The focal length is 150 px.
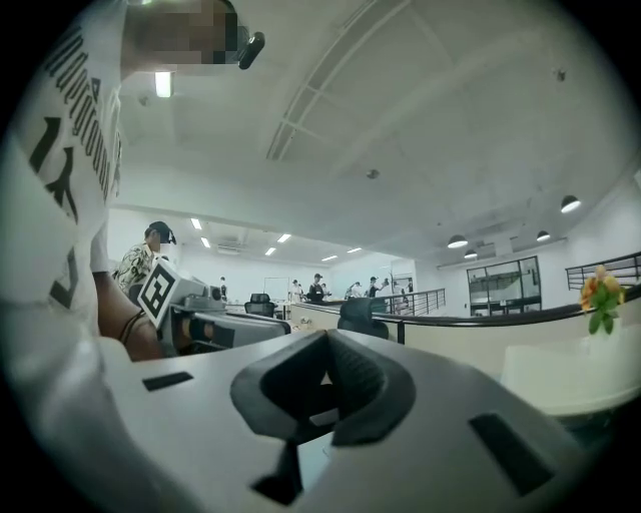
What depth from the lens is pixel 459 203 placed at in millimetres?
3125

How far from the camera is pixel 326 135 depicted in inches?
81.22

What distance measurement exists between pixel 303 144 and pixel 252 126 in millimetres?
873

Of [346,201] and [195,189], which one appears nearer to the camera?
[195,189]

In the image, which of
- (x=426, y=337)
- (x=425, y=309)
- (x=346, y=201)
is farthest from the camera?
(x=425, y=309)

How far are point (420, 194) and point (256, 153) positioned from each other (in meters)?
3.540

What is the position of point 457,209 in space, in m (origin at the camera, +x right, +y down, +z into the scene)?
(3.587, -1.240, 3.325)

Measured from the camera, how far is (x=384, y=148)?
2.236 m

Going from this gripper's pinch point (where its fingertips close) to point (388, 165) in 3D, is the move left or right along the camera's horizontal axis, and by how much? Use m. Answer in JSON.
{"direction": "right", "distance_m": 1.173}

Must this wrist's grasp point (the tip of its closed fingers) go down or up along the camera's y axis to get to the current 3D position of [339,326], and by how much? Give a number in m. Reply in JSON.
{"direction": "down", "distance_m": 0.514}

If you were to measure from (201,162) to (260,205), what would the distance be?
1196 millimetres

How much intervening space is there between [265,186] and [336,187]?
54.95 inches

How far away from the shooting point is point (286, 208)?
235.3 cm

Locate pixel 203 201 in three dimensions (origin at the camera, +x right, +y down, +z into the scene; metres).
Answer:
(-1.719, -0.736, 1.695)

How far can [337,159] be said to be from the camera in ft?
8.183

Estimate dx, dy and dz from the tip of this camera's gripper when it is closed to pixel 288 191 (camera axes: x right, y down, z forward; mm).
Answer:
(-641, -1114, 2290)

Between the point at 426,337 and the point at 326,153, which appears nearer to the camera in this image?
the point at 426,337

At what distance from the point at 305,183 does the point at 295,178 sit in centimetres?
20.2

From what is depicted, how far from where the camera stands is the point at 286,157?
2.434 metres

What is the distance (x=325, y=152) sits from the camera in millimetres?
2355

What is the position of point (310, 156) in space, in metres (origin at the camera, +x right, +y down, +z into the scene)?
(-0.296, -1.771, 2.443)

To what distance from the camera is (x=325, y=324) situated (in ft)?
4.648

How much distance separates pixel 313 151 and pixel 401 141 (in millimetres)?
1514

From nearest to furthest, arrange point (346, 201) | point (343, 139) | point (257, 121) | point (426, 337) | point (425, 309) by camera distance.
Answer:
point (426, 337), point (257, 121), point (343, 139), point (346, 201), point (425, 309)

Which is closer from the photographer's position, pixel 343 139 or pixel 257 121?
pixel 257 121

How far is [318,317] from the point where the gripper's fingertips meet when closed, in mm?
1555

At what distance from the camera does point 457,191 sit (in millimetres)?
2797
